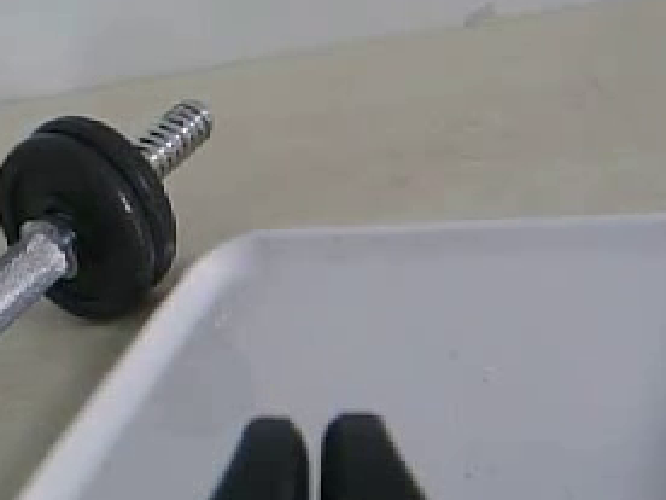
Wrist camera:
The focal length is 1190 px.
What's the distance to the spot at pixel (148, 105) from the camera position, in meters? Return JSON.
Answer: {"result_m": 0.768}
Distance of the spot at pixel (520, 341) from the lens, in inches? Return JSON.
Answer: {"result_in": 17.5}
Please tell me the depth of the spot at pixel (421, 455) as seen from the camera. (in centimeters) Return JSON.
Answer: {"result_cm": 41.4}
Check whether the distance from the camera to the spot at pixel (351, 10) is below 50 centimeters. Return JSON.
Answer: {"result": false}
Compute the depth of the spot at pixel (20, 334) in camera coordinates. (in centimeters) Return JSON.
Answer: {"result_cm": 58.1}
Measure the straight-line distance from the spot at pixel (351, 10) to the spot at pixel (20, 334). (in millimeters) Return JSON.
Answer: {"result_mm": 285}
